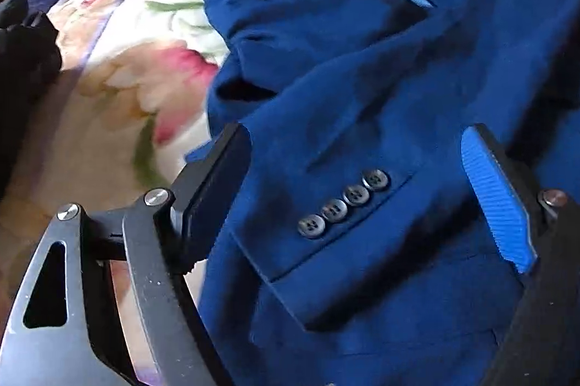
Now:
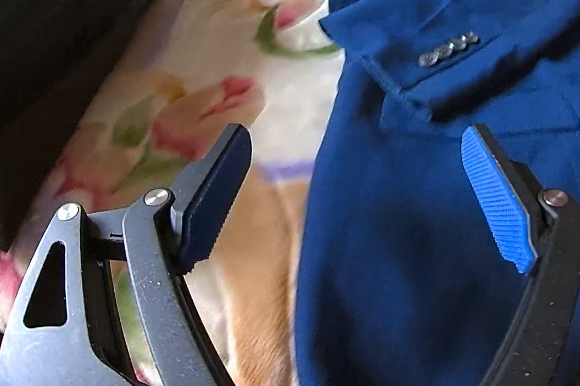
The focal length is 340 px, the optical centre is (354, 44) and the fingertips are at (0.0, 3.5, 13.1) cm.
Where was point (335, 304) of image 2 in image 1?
out of view
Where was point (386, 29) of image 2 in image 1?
[261, 172]
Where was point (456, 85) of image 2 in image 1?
[350, 269]
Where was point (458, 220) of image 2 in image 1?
out of view
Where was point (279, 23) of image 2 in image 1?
[159, 138]
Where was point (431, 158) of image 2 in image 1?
[320, 380]
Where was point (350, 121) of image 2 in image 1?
[217, 326]
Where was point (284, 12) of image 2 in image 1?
[165, 120]
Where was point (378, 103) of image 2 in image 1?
[249, 301]
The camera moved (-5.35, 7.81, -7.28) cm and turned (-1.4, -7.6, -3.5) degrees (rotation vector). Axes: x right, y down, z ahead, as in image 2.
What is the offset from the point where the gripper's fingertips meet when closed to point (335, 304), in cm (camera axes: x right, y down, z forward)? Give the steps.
In image 1: out of view, so can't triangulate
Depth ≈ 10.5 cm
Right of the camera ≈ -0.8 cm
Down from the camera ≈ 10.3 cm
From the fingertips = (right, down, depth) − fingertips = (-0.8, 10.3, 10.5) − (0.0, 3.5, 13.1) = (-0.8, 6.8, -2.6) cm
Between the fingers? no
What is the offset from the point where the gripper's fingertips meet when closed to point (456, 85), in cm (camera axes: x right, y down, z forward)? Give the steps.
In image 1: (350, 269)
Lens distortion: too large to triangulate
Depth ≈ 20.5 cm
Right of the camera ≈ 6.4 cm
Down from the camera ≈ 2.6 cm
From the fingertips = (right, down, depth) − fingertips = (6.4, 2.6, 20.5) − (0.0, 3.5, 13.1) = (6.4, -0.9, 7.4) cm
Between the fingers? no
